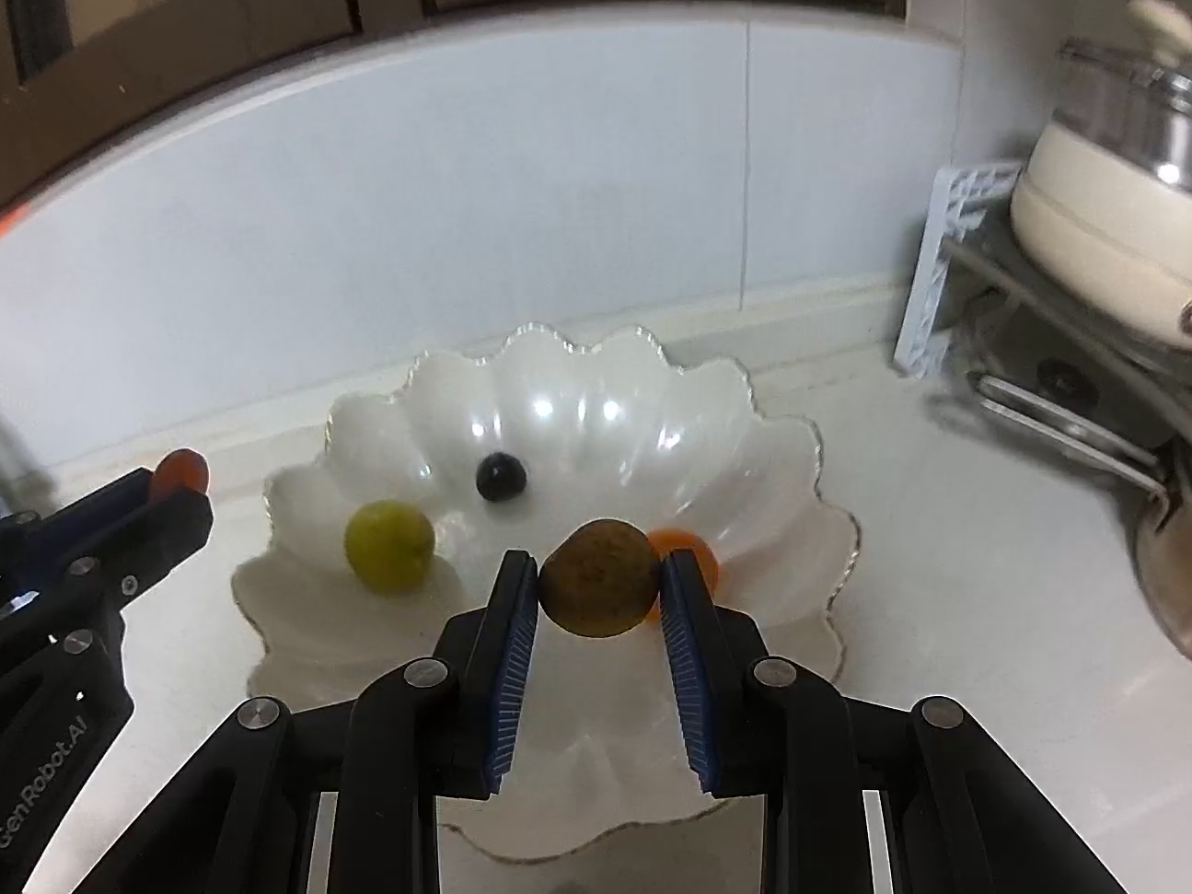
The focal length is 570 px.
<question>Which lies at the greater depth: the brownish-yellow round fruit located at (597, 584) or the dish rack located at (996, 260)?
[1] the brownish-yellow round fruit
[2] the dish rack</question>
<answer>2</answer>
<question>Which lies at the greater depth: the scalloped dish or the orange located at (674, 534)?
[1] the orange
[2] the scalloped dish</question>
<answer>2</answer>
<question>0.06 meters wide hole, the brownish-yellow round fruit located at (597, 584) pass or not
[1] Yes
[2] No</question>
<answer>1</answer>
